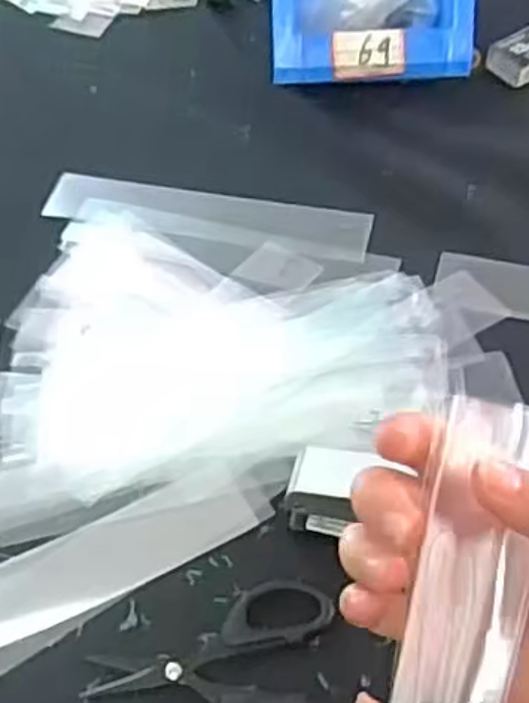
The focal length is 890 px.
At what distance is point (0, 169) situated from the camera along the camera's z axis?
22.81 inches

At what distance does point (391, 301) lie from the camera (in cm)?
49.8

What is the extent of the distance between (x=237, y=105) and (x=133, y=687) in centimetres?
39.5

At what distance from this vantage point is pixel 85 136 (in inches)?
23.48

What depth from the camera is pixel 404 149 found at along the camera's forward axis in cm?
58.6

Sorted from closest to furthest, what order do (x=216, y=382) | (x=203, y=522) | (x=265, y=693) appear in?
(x=265, y=693), (x=203, y=522), (x=216, y=382)

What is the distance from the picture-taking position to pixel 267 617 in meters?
0.391

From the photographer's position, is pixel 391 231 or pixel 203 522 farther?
pixel 391 231

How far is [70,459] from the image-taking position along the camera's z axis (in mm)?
446

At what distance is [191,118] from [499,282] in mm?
238

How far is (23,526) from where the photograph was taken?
0.425 meters

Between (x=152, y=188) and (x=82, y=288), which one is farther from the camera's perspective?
(x=152, y=188)

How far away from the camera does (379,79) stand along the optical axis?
606 millimetres

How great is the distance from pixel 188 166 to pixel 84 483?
23.9cm

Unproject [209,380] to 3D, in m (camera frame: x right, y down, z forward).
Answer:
(-0.030, 0.016, 0.474)

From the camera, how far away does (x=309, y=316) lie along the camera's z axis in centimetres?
49.8

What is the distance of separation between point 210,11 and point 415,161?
0.694 ft

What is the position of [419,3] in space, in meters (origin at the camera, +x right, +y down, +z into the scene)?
(0.104, -0.233, 0.635)

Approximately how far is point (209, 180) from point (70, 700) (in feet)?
1.103

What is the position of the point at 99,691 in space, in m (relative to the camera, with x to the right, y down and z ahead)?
(-0.072, 0.149, 0.372)

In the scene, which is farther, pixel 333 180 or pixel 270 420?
pixel 333 180

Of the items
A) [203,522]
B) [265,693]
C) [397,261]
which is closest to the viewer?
[265,693]

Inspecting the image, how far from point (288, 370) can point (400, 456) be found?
18.8cm
